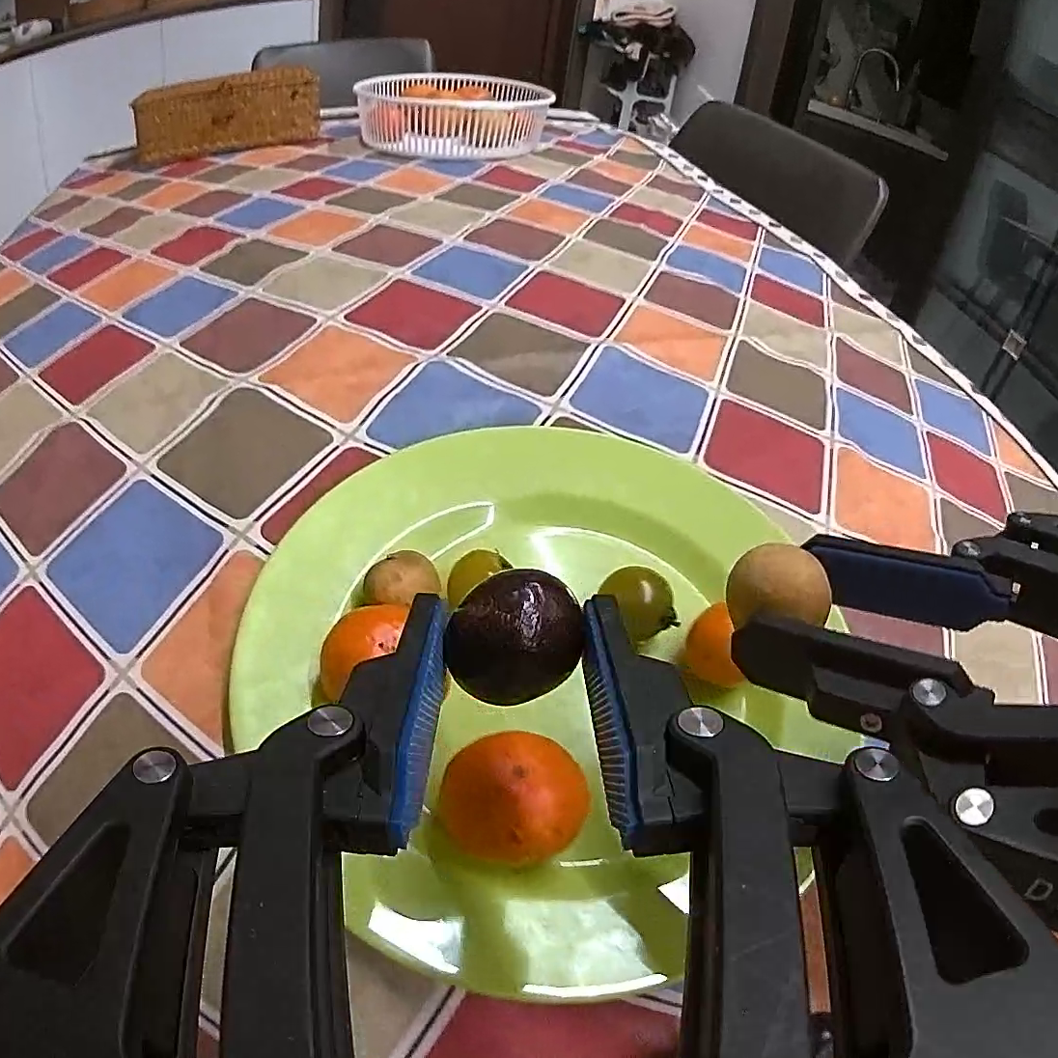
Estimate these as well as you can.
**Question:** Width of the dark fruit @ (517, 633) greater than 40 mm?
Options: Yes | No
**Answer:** No

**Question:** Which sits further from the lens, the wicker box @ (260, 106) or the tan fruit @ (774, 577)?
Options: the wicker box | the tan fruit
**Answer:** the wicker box

